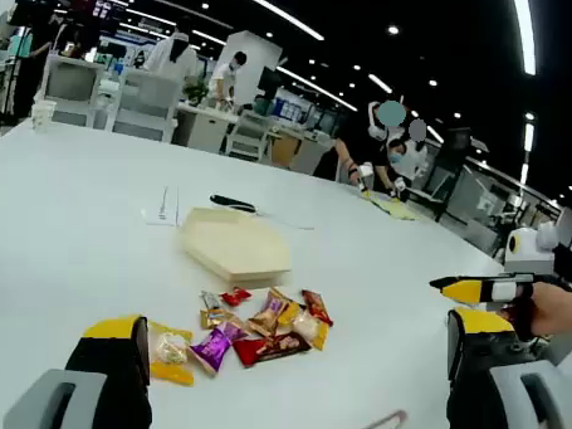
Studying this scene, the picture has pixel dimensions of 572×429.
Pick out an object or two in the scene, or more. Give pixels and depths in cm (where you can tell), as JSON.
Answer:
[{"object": "pale wooden hexagonal tray", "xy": [233, 243], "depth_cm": 49.5}, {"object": "white table", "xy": [38, 238]}]

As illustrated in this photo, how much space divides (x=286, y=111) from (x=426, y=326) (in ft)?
18.608

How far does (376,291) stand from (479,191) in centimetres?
546.5

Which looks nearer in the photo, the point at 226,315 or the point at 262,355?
the point at 262,355

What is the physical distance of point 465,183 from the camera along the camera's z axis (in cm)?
462.2

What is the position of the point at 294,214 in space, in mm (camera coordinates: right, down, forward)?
(26, 0, 793)

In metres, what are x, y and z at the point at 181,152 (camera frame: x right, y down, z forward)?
(-0.391, -0.224, 0.922)

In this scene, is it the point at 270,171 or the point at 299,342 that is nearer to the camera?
the point at 299,342

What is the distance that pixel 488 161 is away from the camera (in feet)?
14.742

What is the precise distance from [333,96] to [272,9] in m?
2.634

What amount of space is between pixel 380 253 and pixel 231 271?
0.530 m

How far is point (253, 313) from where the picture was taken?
1.152ft

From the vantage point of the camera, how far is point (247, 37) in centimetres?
472.6

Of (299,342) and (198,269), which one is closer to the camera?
(299,342)

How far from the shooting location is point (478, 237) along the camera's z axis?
3941mm

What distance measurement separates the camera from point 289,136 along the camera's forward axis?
15.128 ft

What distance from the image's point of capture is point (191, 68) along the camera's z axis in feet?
6.525

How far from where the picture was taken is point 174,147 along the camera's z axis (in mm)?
938
